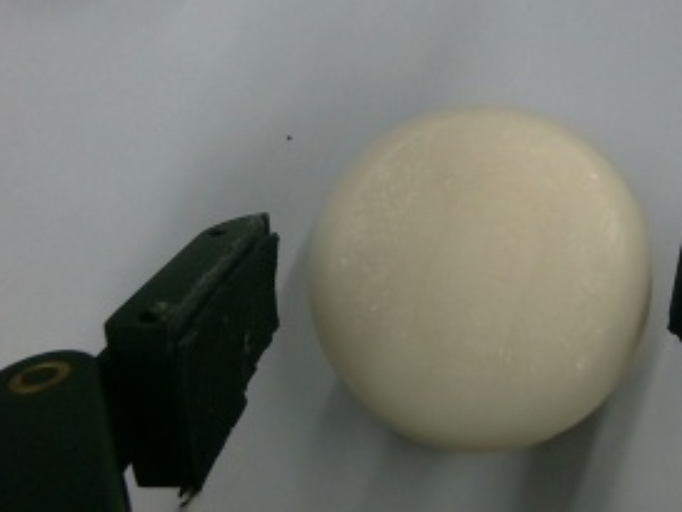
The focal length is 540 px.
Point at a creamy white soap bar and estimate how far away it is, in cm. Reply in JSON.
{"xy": [480, 275], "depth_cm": 9.5}
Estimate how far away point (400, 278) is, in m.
0.096
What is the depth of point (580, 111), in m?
0.138
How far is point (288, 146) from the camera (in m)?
0.143
